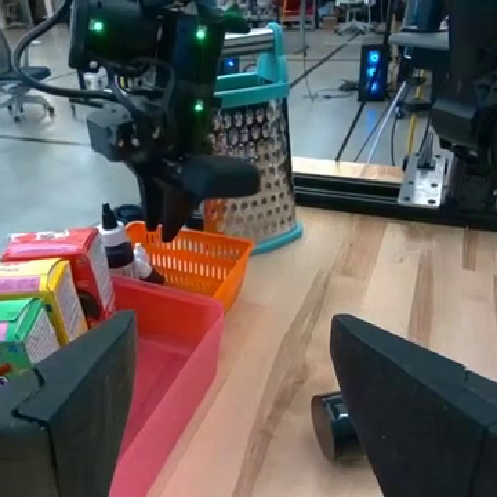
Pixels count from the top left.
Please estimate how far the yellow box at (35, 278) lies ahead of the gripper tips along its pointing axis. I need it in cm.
roughly 18.9 cm
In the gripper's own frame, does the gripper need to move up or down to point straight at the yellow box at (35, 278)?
down
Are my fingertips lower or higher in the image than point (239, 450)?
higher
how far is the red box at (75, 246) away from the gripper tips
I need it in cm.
roughly 26.1 cm
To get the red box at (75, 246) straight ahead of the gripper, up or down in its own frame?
down
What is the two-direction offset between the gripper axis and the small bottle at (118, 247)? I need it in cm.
left by 8.4 cm, down by 8.7 cm
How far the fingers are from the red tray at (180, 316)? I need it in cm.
roughly 28.8 cm
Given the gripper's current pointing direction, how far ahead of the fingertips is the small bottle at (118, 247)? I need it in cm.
roughly 30.7 cm
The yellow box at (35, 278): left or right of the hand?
left
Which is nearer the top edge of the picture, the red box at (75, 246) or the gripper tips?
the red box at (75, 246)
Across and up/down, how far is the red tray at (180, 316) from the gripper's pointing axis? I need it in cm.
left by 2.4 cm, down by 13.2 cm
